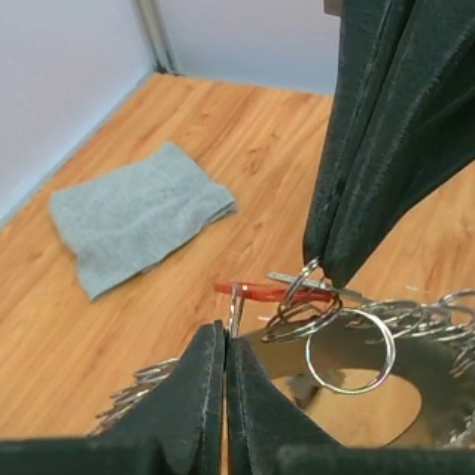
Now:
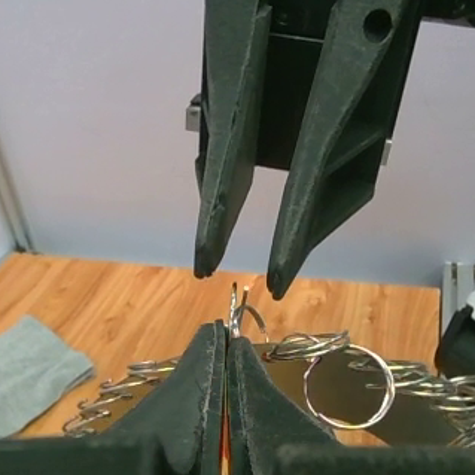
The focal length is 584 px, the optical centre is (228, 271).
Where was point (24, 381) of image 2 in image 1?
[165, 212]
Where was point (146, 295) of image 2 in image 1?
[293, 126]
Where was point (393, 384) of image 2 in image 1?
moved
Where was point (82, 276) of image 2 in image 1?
[225, 101]
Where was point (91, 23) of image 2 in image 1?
out of view
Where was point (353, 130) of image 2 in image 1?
moved
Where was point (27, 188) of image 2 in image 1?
out of view
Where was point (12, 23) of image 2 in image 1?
out of view
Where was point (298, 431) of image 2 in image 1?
on the gripper
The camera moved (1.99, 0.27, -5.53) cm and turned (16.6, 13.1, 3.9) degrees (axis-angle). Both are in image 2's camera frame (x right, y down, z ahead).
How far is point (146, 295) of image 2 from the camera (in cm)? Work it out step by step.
In image 1: (293, 126)
Lens distortion: small
With the camera's turn undone = (293, 126) rotated by (-16.6, -13.1, -3.9) degrees = (154, 299)
Shift in x = 154 − 146 = 8 px, too small to triangulate
Estimated depth ≈ 86.8 cm
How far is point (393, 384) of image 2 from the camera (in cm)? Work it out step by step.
In image 1: it moved, so can't triangulate
Estimated depth ≈ 15.3 cm
